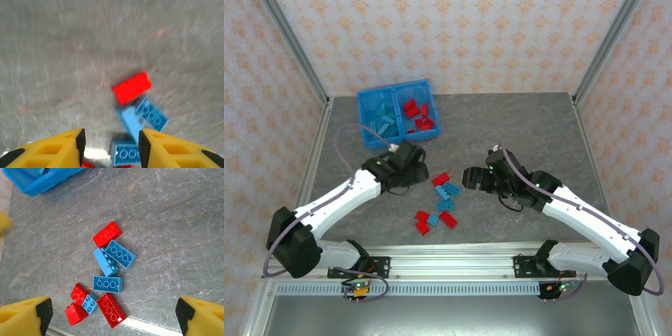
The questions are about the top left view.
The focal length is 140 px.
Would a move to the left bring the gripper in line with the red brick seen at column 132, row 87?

no

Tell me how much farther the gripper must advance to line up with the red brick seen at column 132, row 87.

Still 132 millimetres.

